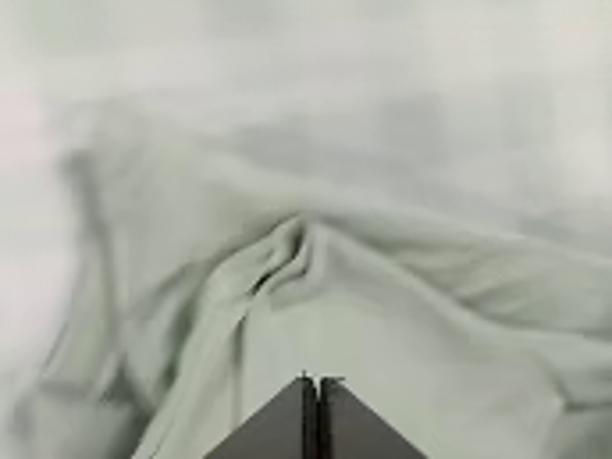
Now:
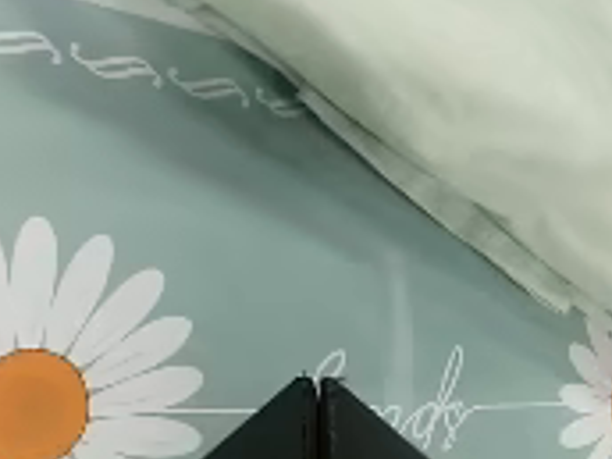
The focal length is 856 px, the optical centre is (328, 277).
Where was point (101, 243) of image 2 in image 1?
out of view
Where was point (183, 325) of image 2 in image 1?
out of view
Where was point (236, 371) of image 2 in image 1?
out of view
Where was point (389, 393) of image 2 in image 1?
out of view
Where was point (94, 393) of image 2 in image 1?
out of view
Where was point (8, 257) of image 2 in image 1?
out of view
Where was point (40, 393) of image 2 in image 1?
out of view
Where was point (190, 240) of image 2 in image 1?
out of view
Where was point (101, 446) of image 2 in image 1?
out of view
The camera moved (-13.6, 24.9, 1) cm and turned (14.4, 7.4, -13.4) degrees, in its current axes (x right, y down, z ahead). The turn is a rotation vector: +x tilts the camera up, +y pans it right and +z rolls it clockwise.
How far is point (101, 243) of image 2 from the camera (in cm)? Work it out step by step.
In image 1: out of view, so can't triangulate
Depth by eye ≈ 27.6 cm
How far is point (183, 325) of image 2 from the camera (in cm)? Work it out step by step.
In image 1: out of view, so can't triangulate
Depth by eye ≈ 29.3 cm
